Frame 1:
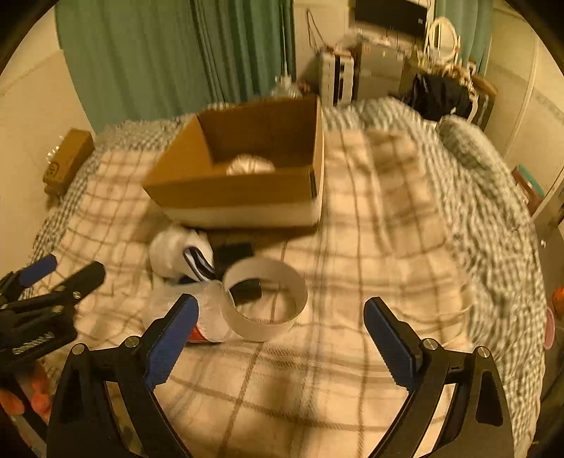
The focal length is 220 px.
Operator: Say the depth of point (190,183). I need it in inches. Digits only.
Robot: 8.4
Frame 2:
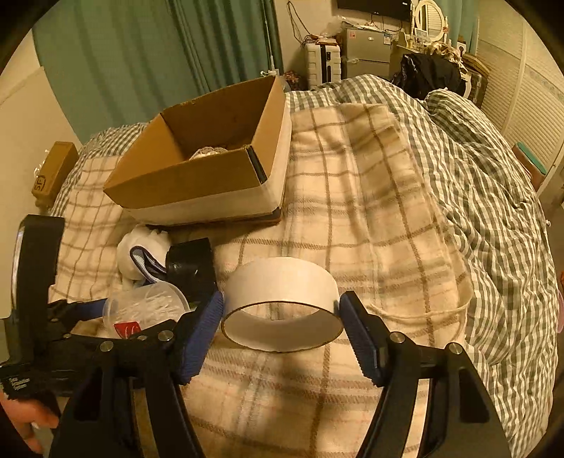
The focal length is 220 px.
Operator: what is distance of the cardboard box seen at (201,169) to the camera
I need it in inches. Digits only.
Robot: 6.8
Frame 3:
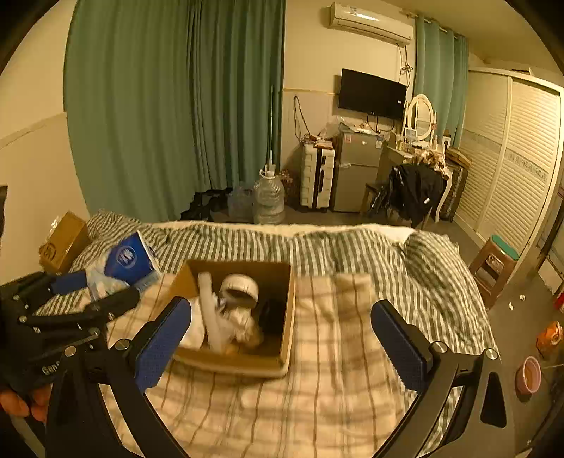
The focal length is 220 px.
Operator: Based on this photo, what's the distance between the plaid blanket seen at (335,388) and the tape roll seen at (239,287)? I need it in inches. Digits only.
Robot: 9.7
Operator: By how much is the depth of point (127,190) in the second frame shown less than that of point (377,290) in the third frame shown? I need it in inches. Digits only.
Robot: 8.2
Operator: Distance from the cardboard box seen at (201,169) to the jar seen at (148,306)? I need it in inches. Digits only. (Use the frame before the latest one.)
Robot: 5.0
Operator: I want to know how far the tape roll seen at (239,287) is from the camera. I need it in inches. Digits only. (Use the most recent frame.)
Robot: 14.8
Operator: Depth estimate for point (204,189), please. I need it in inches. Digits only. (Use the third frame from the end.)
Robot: 8.6
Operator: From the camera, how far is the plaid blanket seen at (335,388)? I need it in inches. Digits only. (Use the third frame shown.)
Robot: 11.2
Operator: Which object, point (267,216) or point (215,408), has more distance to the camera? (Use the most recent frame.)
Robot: point (267,216)
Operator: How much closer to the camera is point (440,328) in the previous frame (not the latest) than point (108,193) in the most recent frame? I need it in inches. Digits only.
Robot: 32.0
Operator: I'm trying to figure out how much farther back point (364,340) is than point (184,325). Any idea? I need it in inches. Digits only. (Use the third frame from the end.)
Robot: 3.3
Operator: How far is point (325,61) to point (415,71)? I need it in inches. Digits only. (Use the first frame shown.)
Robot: 32.5
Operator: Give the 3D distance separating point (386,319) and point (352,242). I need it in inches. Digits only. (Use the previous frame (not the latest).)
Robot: 3.4
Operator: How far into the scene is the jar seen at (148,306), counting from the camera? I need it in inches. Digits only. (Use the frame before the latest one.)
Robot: 5.9
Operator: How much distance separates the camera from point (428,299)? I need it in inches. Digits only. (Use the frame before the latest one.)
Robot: 5.9
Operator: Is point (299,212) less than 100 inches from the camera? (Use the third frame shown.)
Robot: Yes
